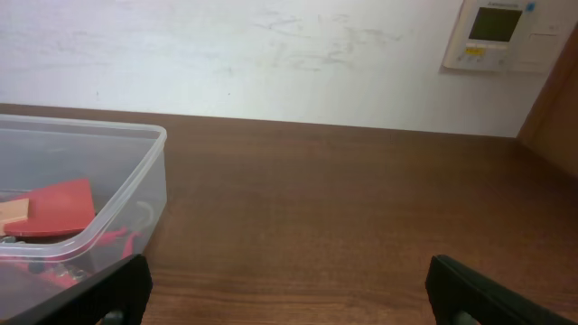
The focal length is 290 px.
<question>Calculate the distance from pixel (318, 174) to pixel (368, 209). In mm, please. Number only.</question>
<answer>101</answer>
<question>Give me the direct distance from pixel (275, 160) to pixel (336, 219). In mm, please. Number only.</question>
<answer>161</answer>
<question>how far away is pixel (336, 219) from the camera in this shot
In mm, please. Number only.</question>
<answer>374</answer>
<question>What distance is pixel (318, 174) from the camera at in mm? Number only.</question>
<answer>463</answer>
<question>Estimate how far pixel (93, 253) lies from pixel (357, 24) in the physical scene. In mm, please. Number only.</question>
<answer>535</answer>
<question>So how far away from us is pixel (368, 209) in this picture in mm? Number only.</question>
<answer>397</answer>
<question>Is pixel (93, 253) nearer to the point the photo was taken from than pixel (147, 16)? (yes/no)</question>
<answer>yes</answer>
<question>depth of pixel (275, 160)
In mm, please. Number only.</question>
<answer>491</answer>
